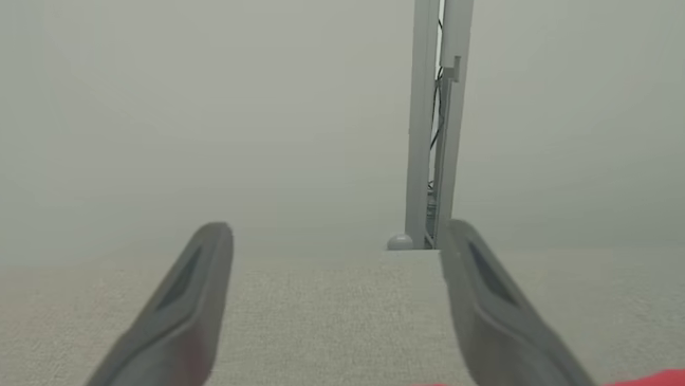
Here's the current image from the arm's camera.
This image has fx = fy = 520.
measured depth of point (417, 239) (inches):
31
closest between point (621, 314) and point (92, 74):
point (621, 314)
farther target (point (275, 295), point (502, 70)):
point (502, 70)
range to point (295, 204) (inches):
30
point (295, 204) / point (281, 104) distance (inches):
6
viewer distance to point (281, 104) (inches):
28
